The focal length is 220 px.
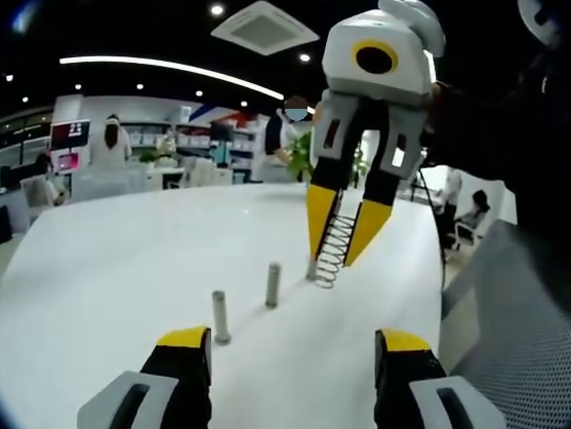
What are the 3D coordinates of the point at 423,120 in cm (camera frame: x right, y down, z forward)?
(10.1, -7.2, 12.7)

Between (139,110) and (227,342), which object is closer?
(227,342)

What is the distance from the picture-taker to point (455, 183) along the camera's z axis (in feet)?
9.320

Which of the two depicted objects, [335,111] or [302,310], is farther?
[302,310]

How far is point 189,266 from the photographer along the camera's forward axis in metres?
0.323

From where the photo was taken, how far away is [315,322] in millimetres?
227

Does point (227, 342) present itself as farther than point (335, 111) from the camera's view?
Yes

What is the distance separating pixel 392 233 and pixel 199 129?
461.9cm

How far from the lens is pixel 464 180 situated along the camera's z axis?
2992mm

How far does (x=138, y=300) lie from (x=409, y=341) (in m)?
0.288

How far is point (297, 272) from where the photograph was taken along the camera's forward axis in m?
0.346

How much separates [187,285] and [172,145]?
378.9cm

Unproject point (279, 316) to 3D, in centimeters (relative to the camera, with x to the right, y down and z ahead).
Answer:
(-0.8, 11.8, 23.3)

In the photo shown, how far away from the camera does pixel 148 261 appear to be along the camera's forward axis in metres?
0.317

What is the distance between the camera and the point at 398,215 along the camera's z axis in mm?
982

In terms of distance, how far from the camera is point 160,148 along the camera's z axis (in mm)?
3310

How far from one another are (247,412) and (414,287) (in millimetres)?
321
